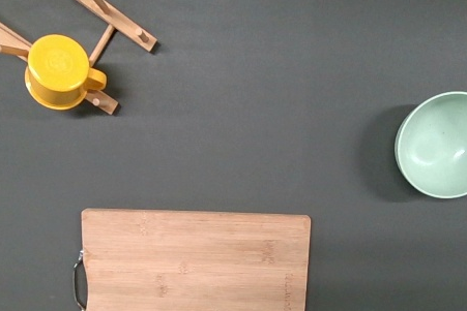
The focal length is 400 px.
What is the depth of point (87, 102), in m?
0.565
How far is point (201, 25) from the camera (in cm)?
54.1
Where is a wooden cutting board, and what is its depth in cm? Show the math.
Pixel: (203, 288)
Edge pixels: (89, 284), (306, 292)
Span in the image = sqrt((306 - 89)**2 + (292 - 284)**2) = 217 px
True span ~ 32.3 cm
Depth = focal length * true span / span in the image = 400 * 32.3 / 217 = 59.5 cm
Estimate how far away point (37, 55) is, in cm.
44.7
